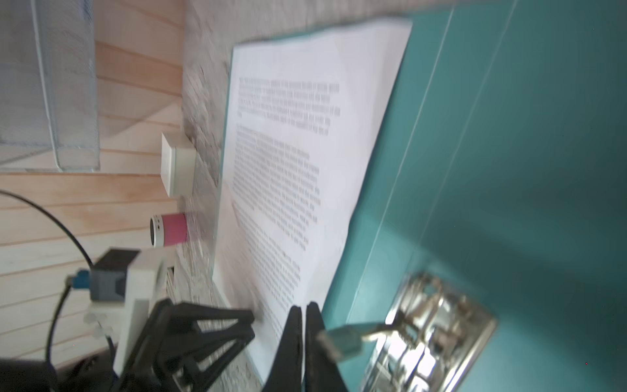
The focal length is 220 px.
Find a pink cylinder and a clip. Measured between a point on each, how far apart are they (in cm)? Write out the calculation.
Pink cylinder: at (167, 229), depth ≈ 43.9 cm
Clip: at (431, 326), depth ≈ 10.1 cm
Offset across the image ≈ 32.2 cm
Depth offset = 43.9 − 10.1 = 33.8 cm
Total distance = √(offset across the image² + depth offset²) = √(32.2² + 33.8²) = 46.7 cm
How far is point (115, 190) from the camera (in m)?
0.51
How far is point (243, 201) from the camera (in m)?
0.25
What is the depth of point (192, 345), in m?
0.20
